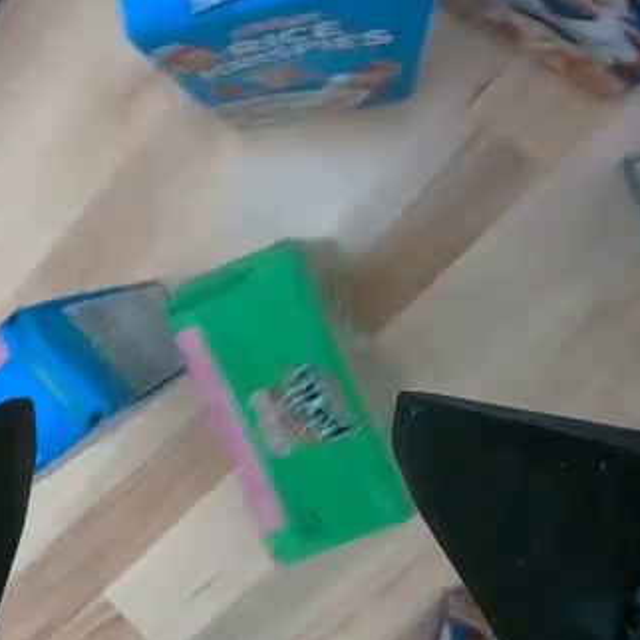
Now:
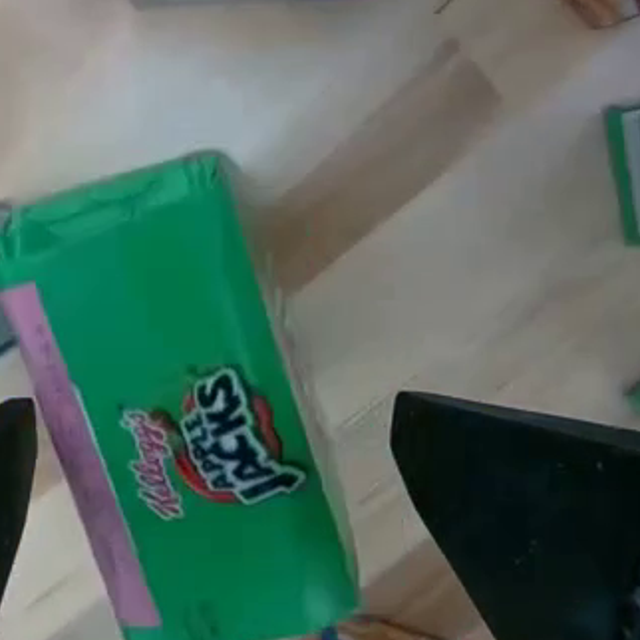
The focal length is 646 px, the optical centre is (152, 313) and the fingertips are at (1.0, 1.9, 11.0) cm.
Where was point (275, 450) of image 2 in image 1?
[341, 410]
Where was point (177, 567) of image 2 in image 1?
[291, 482]
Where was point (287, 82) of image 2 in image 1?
[354, 172]
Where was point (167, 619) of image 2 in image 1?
[290, 520]
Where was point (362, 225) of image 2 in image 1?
[430, 273]
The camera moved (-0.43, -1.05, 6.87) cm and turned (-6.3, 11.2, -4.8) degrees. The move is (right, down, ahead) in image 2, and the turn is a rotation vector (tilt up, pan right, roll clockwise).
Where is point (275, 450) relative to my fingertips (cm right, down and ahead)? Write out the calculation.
Match in image 1: (341, 410)
Lens distortion: small
Without the rotation = (341, 410) rotated by (6.3, -11.2, 4.8) degrees = (203, 346)
Shift in y = 346 − 450 = -104 px
Pixels from centre = 346 − 313 = 33 px
Depth = (focal length × move down − pixels from centre × move ahead) / shift = (646 × (-1.05) − 33 × 6.87) / (-104) = (-678.3 − 226.71) / (-104) = -905.01 / (-104) = 8.7 cm
Right of the camera = (x − centre x) × depth / focal length = (275 − 152) × 8.7 / 646 = 1.7 cm
Down from the camera = (y − centre y) × depth / focal length = (450 − 313) × 8.7 / 646 = 1.8 cm
Offset = (right, down, depth) − fingertips = (1.7, 1.8, 8.7) − (1.0, 1.9, 11.0) = (0.7, -0.1, -2.3) cm
Would closing now pinch that exact spot? yes
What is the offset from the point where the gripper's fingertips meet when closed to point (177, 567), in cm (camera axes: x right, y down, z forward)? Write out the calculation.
Match in image 1: (291, 482)
Lens distortion: small
Without the rotation = (291, 482) rotated by (6.3, -11.2, 4.8) degrees = (150, 411)
Shift in y = 411 − 567 = -156 px
Pixels from centre = 411 − 313 = 98 px
Depth = (focal length × move down − pixels from centre × move ahead) / shift = (646 × (-1.05) − 98 × 6.87) / (-156) = (-678.3 − 673.26) / (-156) = -1351.56 / (-156) = 8.7 cm
Right of the camera = (x − centre x) × depth / focal length = (177 − 152) × 8.7 / 646 = 0.3 cm
Down from the camera = (y − centre y) × depth / focal length = (567 − 313) × 8.7 / 646 = 3.4 cm
Offset = (right, down, depth) − fingertips = (0.3, 3.4, 8.7) − (1.0, 1.9, 11.0) = (-0.7, 1.5, -2.3) cm
Would closing now pinch that exact spot? maybe
